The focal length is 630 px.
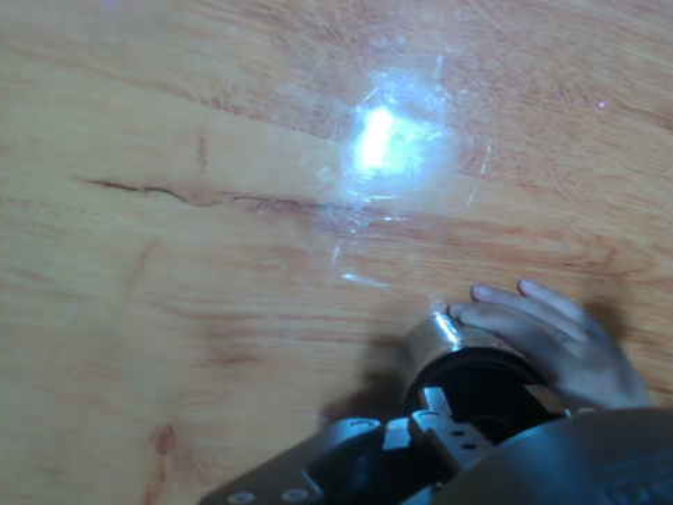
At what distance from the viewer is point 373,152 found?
359mm

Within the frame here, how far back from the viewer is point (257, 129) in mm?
363

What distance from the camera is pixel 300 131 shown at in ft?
1.186

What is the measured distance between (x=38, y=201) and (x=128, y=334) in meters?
0.091

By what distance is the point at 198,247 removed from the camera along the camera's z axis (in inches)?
14.49

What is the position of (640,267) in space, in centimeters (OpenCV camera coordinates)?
(17.2, 0.8, 35.1)

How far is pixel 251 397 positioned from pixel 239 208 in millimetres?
109

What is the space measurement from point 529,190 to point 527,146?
0.96 inches

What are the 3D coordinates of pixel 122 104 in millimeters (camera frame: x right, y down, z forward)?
(-120, -83, 368)

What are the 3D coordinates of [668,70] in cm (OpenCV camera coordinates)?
(18.5, -10.2, 34.6)

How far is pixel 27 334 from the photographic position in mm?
377

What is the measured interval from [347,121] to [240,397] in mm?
170

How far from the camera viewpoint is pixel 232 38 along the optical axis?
36.2 centimetres

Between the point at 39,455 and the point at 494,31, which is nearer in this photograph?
the point at 494,31

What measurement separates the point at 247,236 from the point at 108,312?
0.297 ft

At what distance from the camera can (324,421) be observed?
36.7cm

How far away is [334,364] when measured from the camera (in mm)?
366

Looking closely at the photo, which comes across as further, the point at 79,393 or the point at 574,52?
the point at 79,393

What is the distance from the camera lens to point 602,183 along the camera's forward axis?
0.351 meters

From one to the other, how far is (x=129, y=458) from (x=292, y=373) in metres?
0.106
